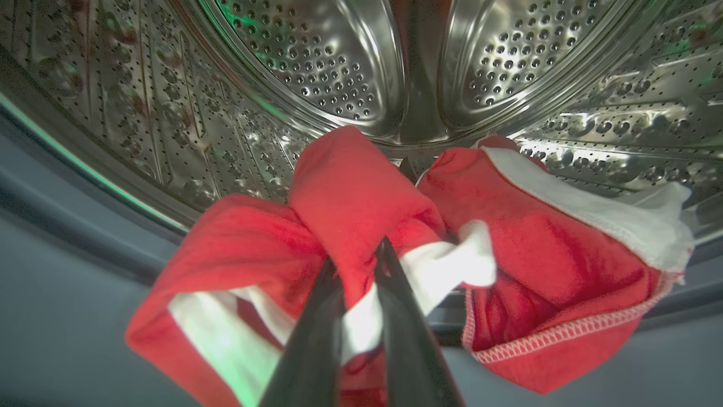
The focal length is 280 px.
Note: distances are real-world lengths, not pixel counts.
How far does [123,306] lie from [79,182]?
0.06 metres

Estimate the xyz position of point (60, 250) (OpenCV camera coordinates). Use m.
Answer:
(-0.117, 0.012, 0.101)

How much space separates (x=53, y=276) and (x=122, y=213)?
3.8cm

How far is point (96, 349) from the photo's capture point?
96 millimetres

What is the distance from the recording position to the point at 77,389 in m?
0.09

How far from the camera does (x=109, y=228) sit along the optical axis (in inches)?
4.64

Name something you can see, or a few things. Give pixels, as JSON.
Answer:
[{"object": "clothes", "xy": [350, 186]}, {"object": "drum", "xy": [316, 57]}]

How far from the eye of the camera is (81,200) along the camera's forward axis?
114 millimetres

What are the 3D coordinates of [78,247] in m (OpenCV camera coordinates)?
(-0.114, 0.012, 0.106)

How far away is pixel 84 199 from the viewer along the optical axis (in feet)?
0.38

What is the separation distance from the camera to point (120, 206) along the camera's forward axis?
127 millimetres

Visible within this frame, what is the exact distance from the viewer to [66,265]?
100 millimetres

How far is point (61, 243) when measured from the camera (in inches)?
4.02
